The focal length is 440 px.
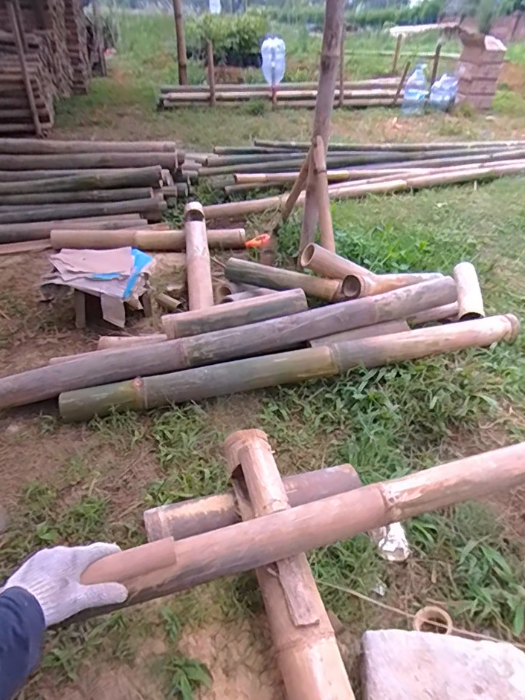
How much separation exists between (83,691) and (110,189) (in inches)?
80.51

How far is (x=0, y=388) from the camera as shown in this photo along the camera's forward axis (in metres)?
1.123

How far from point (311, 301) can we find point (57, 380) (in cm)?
78.7

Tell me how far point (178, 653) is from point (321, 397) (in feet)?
2.223

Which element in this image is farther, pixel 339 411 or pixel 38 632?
pixel 339 411

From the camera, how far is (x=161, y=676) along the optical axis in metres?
0.713

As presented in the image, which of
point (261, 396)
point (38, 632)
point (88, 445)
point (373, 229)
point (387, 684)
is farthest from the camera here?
point (373, 229)

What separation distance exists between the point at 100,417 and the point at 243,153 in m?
2.020

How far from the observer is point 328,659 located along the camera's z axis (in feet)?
2.057

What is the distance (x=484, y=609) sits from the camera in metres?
0.773

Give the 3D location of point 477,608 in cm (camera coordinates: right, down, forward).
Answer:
(37.5, 45.2, 77.6)

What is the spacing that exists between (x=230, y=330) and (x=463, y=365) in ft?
2.108

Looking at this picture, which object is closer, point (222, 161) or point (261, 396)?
point (261, 396)

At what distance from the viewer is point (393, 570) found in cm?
85.5

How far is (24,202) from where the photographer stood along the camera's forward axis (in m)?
2.153

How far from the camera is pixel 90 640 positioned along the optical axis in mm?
752

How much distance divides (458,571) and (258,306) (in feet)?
2.668

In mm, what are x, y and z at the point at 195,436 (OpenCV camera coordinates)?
(-167, 218, 1116)

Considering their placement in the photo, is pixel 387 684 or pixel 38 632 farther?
pixel 387 684

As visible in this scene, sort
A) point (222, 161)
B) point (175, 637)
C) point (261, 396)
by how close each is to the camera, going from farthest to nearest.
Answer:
point (222, 161) > point (261, 396) > point (175, 637)

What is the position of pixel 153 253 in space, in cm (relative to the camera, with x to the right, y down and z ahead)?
(-48.3, -42.7, 196.5)

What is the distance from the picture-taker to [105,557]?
645 millimetres

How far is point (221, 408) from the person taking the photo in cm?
119.5
